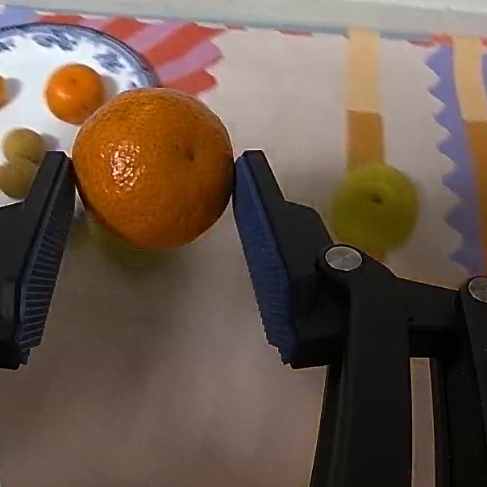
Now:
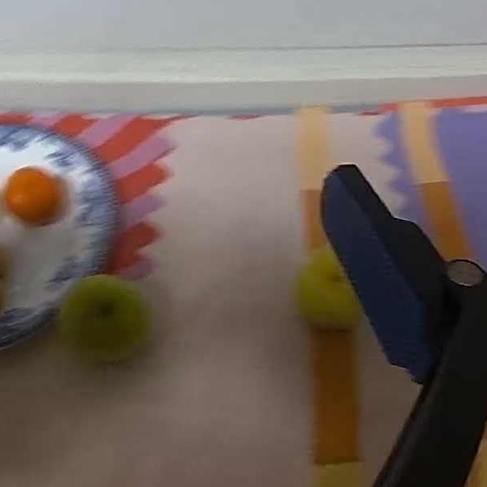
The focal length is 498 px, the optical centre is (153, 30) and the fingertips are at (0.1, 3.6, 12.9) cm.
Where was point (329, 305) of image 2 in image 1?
[368, 225]
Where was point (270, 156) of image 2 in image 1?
[318, 75]
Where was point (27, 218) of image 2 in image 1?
[69, 115]
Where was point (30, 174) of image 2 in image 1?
[75, 71]
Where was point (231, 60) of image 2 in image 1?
out of view
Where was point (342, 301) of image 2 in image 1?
[383, 223]
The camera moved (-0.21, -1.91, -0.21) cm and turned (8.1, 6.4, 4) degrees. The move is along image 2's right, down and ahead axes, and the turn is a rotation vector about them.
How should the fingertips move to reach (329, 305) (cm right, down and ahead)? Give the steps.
In image 1: (368, 225)
Lens distortion: too large to triangulate
Depth ~ 21.4 cm
Right of the camera ~ 9.0 cm
Down from the camera ~ 14.0 cm
From the fingertips = (right, down, depth) - fingertips = (9.0, 14.0, 21.4) - (0.1, 3.6, 12.9) = (8.9, 10.4, 8.5) cm
Would closing now pinch that exact spot? no
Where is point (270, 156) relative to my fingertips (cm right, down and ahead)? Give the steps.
In image 1: (318, 75)
Lens distortion: too large to triangulate
Depth ~ 35.8 cm
Right of the camera ~ 8.8 cm
Down from the camera ~ 9.5 cm
From the fingertips = (right, down, depth) - fingertips = (8.8, 9.5, 35.8) - (0.1, 3.6, 12.9) = (8.7, 5.9, 22.9) cm
Would closing now pinch that exact spot? no
